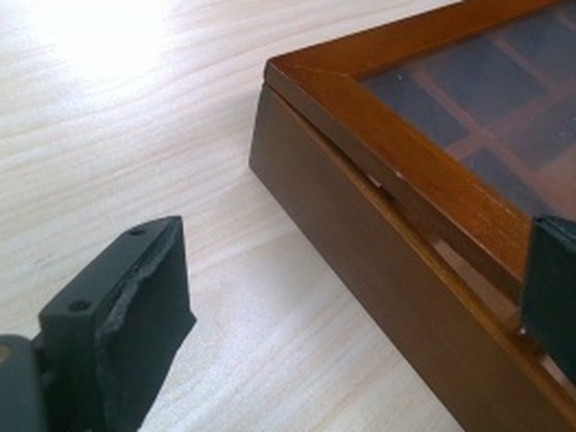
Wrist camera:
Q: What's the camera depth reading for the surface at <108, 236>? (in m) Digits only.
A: 0.192
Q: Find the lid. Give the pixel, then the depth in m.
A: <415, 158>, 0.166m
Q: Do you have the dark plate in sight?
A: no
